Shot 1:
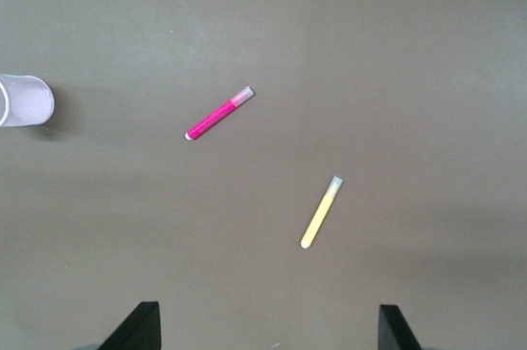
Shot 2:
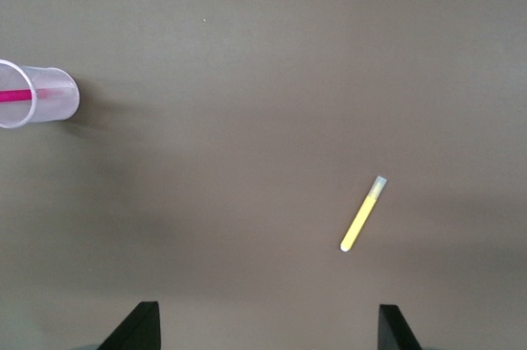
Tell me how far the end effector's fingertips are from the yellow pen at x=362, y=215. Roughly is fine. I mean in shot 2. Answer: Distance is 43cm.
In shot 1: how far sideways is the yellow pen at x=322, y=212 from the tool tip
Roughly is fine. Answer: Probably 6cm to the right.
